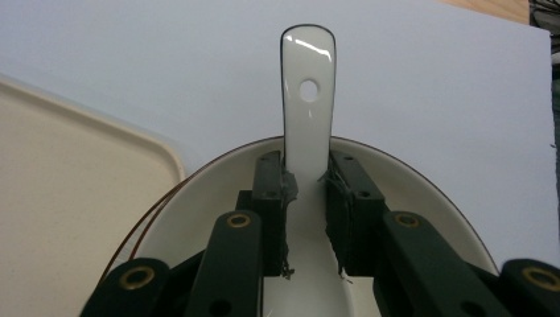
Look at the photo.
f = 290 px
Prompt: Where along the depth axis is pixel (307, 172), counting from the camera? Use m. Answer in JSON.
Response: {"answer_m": 0.095}

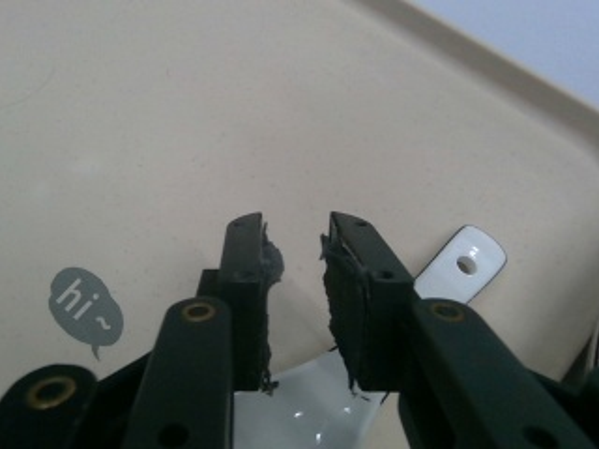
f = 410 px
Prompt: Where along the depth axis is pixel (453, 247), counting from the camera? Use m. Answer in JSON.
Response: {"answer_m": 0.145}

